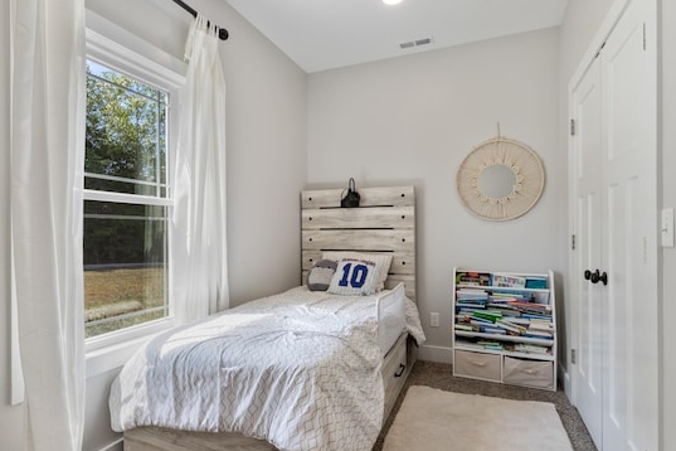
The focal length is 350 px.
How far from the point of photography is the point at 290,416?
47.7 inches

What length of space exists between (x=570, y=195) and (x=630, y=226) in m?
1.01

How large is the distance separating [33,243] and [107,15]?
115cm

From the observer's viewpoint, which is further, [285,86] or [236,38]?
[285,86]

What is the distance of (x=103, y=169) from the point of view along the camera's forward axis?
5.69ft

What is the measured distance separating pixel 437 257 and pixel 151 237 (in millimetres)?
2269

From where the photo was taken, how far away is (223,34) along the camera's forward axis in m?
2.34

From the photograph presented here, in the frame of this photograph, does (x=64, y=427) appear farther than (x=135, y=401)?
No

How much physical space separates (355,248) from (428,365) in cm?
118

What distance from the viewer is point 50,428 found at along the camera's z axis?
47.7 inches

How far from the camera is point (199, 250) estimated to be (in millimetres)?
2060

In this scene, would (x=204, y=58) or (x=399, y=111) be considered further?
(x=399, y=111)

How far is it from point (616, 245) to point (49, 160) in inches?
93.4

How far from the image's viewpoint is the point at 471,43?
10.2 ft

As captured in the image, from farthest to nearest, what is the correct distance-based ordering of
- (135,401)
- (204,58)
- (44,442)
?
(204,58) > (135,401) > (44,442)

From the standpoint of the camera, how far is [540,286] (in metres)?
2.69

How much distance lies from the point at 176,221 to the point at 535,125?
277 centimetres

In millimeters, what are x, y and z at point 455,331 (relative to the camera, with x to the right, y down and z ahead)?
(921, 844, 2786)

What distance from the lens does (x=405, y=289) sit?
3.05 m

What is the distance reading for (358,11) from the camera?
2637 millimetres

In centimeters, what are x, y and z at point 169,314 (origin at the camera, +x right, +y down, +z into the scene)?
(-99, 52, 203)

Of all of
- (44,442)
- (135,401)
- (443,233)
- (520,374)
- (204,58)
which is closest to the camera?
(44,442)

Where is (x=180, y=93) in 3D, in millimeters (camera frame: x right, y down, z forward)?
(-939, -779, 2115)
